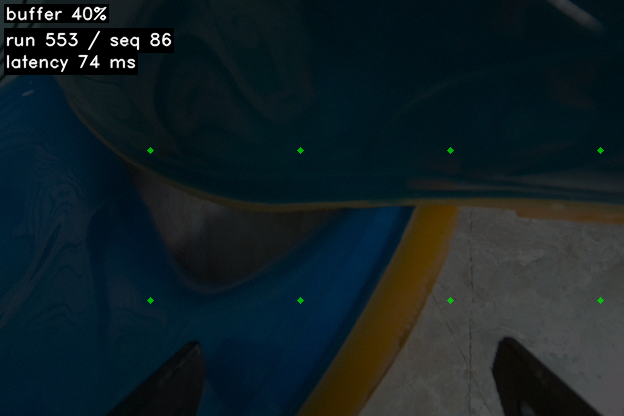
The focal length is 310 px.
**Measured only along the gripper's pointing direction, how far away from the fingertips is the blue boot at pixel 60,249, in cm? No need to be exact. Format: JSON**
{"result_cm": 6}

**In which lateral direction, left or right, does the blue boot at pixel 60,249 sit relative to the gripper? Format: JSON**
{"result": "left"}

